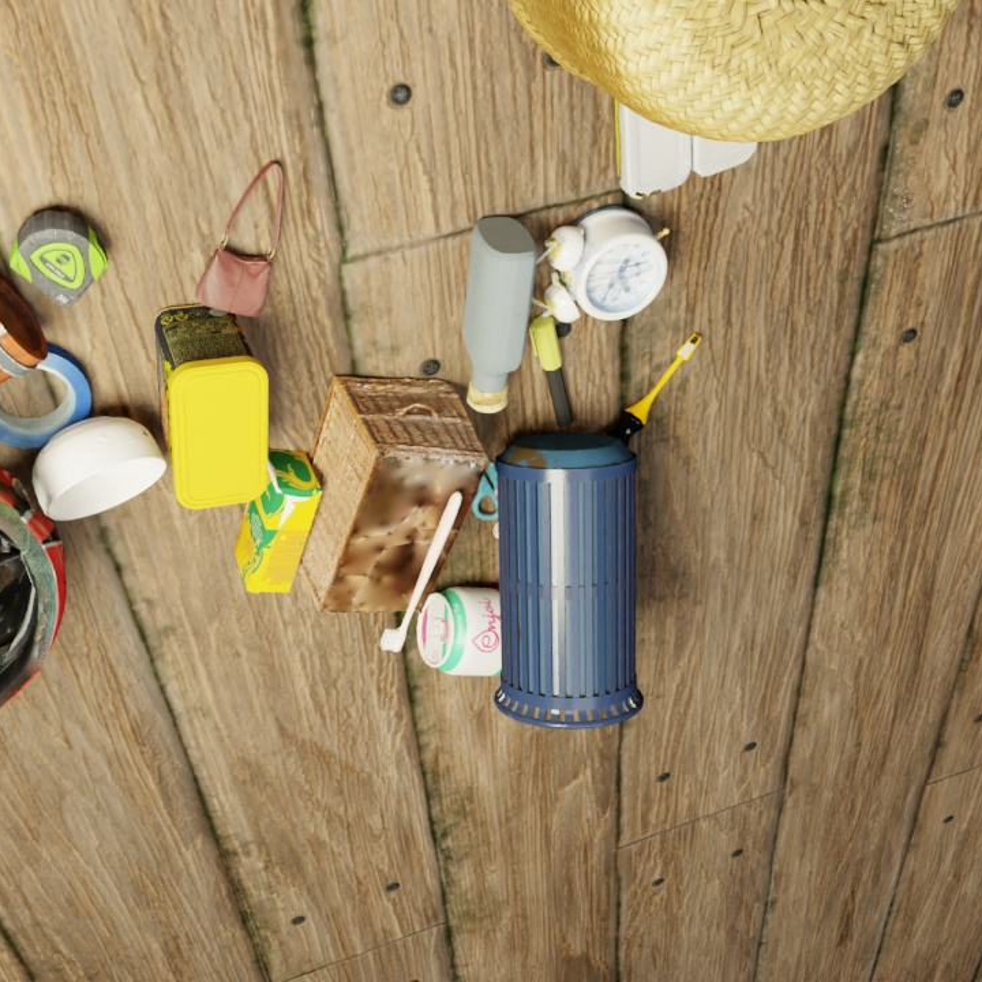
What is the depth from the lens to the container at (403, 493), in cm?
109.8
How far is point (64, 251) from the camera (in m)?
0.891
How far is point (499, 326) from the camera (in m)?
1.020
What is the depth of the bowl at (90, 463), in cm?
100.1
